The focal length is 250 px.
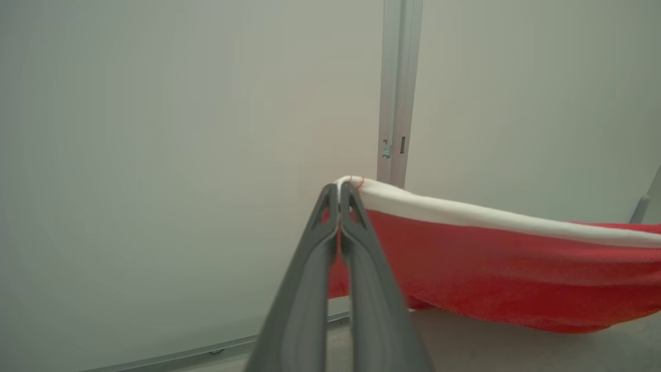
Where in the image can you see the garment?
(490, 268)

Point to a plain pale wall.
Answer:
[155,155]

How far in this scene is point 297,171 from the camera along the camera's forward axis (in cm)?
39.2

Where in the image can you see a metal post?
(397, 88)

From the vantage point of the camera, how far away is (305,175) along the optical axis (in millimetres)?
394
